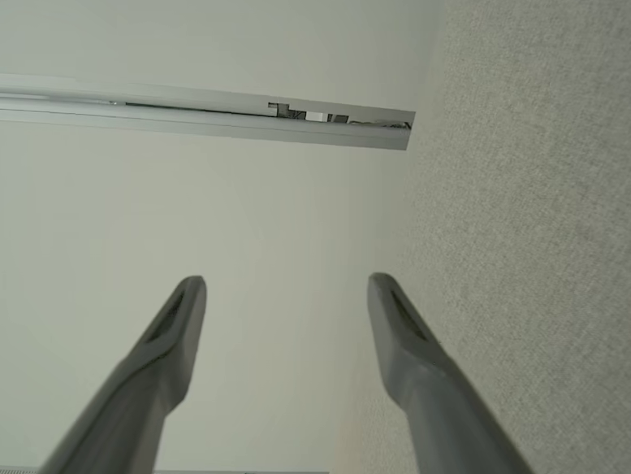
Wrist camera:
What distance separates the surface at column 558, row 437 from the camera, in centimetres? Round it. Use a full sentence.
In this image, the depth of the surface at column 558, row 437 is roughly 17 centimetres.
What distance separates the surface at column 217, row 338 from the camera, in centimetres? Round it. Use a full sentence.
In this image, the depth of the surface at column 217, row 338 is roughly 86 centimetres.
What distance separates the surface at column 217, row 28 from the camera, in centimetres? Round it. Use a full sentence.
In this image, the depth of the surface at column 217, row 28 is roughly 61 centimetres.
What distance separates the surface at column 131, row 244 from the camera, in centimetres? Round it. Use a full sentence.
In this image, the depth of the surface at column 131, row 244 is roughly 75 centimetres.
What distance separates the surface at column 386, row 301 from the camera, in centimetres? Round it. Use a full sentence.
In this image, the depth of the surface at column 386, row 301 is roughly 10 centimetres.
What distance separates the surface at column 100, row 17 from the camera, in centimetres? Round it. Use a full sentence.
In this image, the depth of the surface at column 100, row 17 is roughly 59 centimetres.
